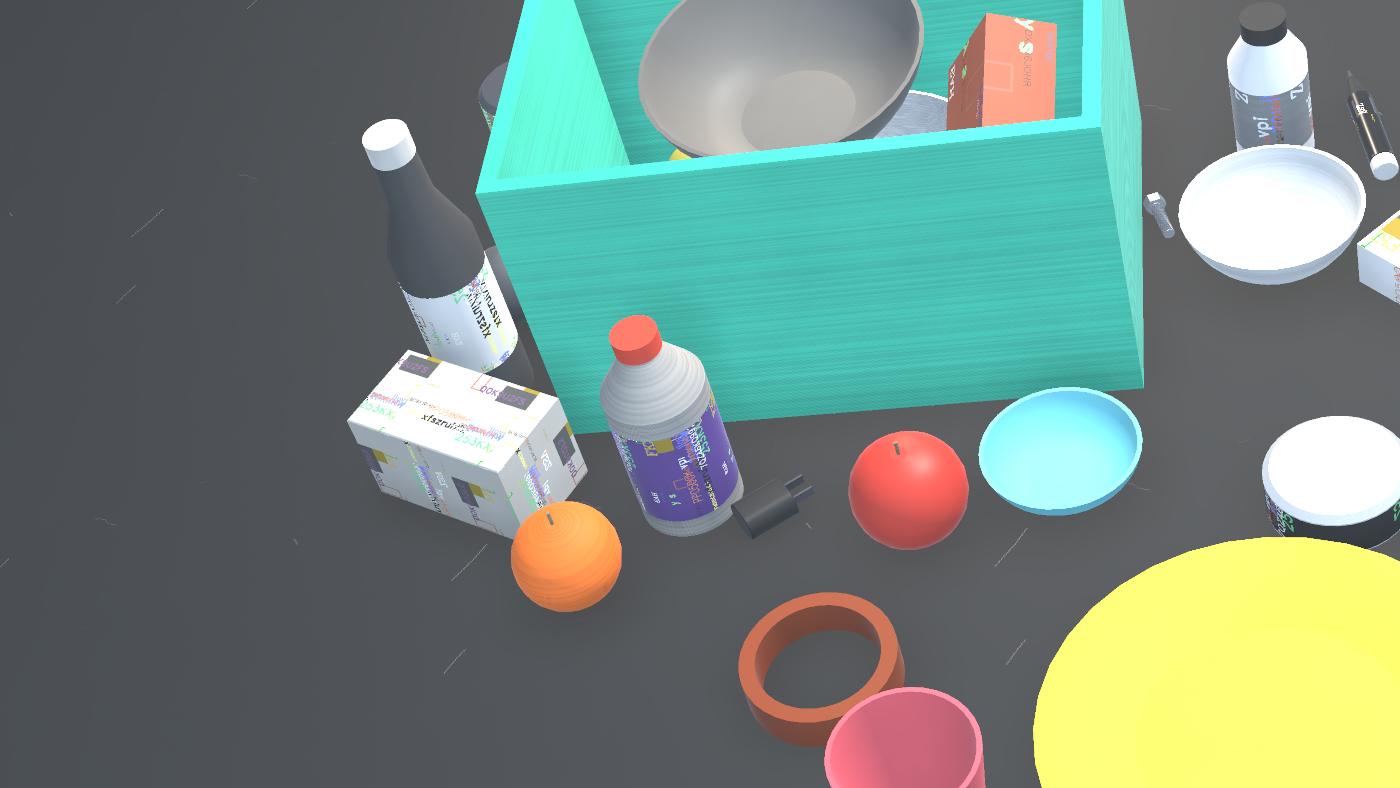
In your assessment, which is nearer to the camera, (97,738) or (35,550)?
(97,738)

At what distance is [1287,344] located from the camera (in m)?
1.583

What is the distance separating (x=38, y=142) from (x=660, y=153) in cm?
57.4

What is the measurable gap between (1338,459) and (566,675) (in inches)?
18.92

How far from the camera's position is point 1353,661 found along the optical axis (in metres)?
1.402

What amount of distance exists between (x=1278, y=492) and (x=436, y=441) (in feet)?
1.727

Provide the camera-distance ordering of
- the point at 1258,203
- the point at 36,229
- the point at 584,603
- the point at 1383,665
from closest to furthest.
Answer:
the point at 1383,665
the point at 584,603
the point at 1258,203
the point at 36,229

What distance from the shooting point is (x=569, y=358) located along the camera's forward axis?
162.7 centimetres

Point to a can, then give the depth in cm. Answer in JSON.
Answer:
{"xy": [1334, 481], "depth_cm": 145.4}

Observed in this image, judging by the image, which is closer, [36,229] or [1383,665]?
[1383,665]

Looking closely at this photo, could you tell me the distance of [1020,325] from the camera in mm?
1558

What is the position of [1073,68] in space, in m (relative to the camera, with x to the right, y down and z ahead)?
(0.257, -0.224, 1.722)

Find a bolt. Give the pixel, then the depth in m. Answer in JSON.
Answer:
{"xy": [1159, 213], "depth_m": 1.678}

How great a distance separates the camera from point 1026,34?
155.1 cm

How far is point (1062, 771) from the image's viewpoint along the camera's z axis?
1.384m

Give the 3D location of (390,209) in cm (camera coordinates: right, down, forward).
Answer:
(-19.9, -11.8, 160.6)

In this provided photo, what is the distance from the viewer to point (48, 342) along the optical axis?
1.883 m

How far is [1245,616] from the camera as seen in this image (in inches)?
56.61

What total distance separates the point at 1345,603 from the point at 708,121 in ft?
1.680
